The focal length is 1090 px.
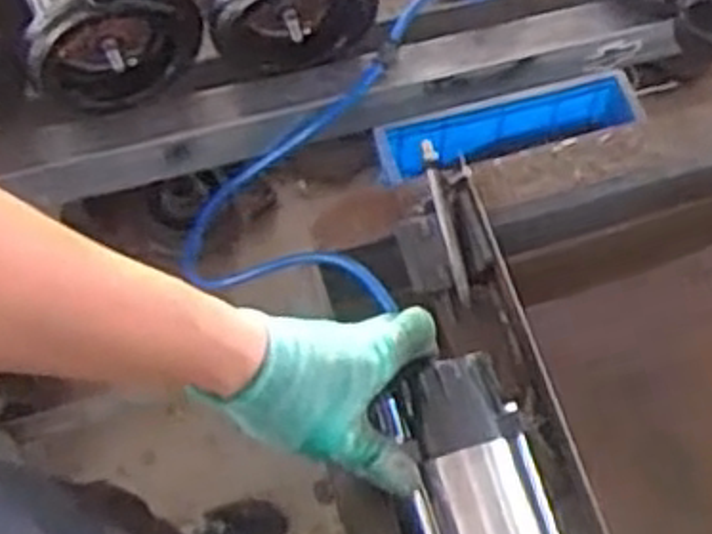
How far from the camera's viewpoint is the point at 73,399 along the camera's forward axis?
139.6 cm

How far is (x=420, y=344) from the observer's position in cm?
66.3

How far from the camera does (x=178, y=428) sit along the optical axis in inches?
61.88

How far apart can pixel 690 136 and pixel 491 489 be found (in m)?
0.36

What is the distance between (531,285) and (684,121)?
0.20 metres

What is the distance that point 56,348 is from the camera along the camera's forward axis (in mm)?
546

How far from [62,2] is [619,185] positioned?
430 millimetres

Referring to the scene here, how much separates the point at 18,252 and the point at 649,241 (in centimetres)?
58.8

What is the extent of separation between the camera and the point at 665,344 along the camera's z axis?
1.05m

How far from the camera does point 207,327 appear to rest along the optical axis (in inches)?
22.46

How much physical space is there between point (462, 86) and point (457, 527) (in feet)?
1.29

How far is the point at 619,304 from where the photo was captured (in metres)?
1.08

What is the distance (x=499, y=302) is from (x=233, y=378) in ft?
0.86

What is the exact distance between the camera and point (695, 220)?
93.7 cm

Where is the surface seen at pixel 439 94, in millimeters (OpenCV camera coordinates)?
(70, -140, 882)

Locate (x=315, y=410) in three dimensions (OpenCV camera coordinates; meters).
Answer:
(-0.021, 0.080, 0.611)

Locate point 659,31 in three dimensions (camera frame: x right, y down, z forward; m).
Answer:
(0.255, -0.199, 0.888)

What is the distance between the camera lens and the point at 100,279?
0.54 meters
